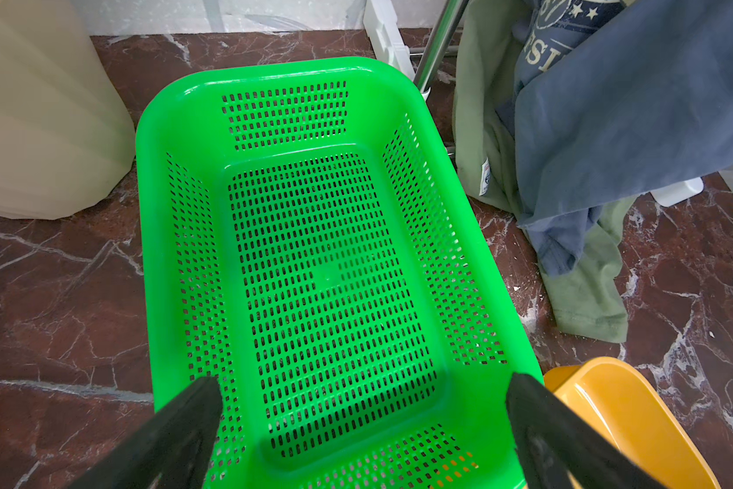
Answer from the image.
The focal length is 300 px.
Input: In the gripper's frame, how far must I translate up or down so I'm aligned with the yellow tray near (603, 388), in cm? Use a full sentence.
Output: The gripper's vertical error to the yellow tray near (603, 388), expressed in its own frame, is 19 cm down.
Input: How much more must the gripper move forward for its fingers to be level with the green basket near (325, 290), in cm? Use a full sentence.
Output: The forward distance from the fingertips along the tool axis to the green basket near (325, 290) is 19 cm.
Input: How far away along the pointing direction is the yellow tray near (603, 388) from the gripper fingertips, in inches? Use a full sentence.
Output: Measured along the approach axis, the fingertips are short of the yellow tray near (603, 388) by 5 in.
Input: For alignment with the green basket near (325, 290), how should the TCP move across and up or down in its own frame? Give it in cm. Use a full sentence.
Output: Aligning the claw with the green basket near (325, 290) in the gripper frame takes 4 cm left and 11 cm down.
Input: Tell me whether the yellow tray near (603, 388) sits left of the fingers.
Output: no
